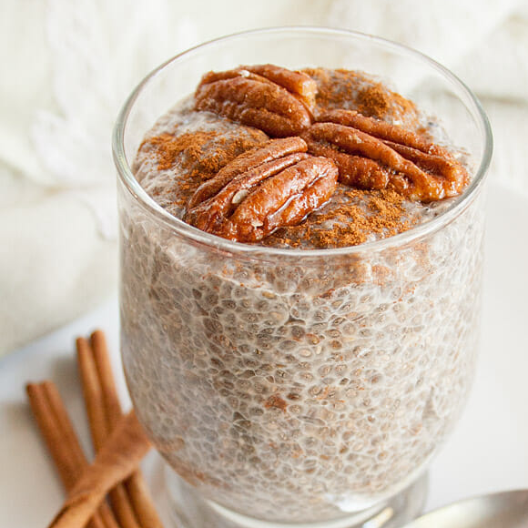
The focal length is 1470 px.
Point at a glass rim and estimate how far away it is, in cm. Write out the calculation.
Location: (289, 251)
Edge pixels: (115, 164), (492, 145)
Size in pixels = √((492 - 115)² + (164 - 145)²) = 377 px
Actual size ≈ 7.0 cm
Depth = focal length · actual size / size in pixels = 1470 · 7.0 / 377 = 27.3 cm
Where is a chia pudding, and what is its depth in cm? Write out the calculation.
Location: (299, 291)
Edge pixels: (299, 521), (303, 69)
Size in pixels = √((303 - 299)² + (521 - 69)²) = 452 px
Actual size ≈ 8.7 cm
Depth = focal length · actual size / size in pixels = 1470 · 8.7 / 452 = 28.3 cm
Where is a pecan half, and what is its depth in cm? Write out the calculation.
Location: (390, 153)
Edge pixels: (314, 124), (465, 186)
Size in pixels = √((465 - 314)² + (186 - 124)²) = 163 px
Actual size ≈ 3.2 cm
Depth = focal length · actual size / size in pixels = 1470 · 3.2 / 163 = 28.9 cm
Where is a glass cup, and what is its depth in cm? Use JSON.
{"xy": [300, 337], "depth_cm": 26.9}
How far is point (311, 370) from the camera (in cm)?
27.3
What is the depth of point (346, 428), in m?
0.284
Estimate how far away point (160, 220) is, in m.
0.271
